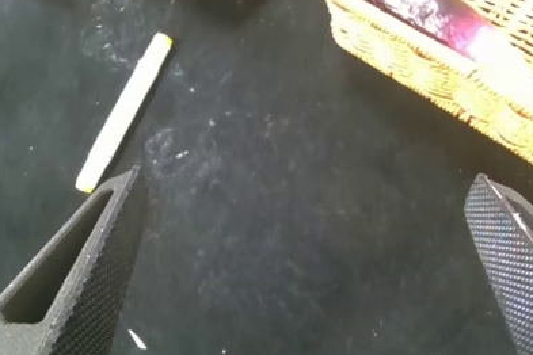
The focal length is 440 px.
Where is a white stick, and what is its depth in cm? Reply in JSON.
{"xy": [145, 73], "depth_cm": 38.9}
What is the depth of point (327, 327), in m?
0.289
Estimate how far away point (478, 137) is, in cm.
28.1
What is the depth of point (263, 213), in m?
0.325
